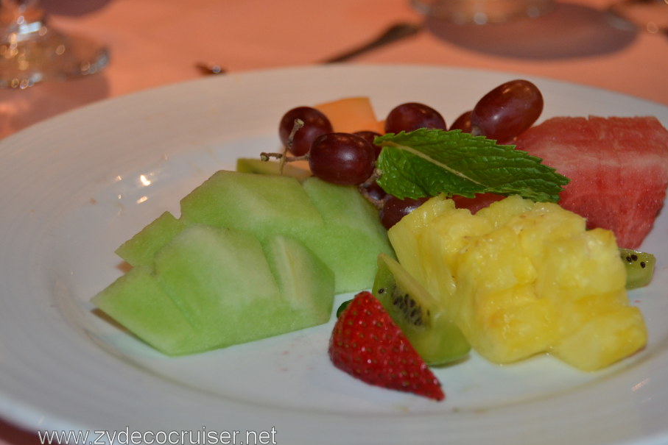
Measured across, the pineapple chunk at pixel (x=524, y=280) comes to 5.0 cm.
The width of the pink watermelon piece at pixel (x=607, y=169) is 5.0 cm.
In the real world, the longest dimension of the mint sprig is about 6.3 cm.
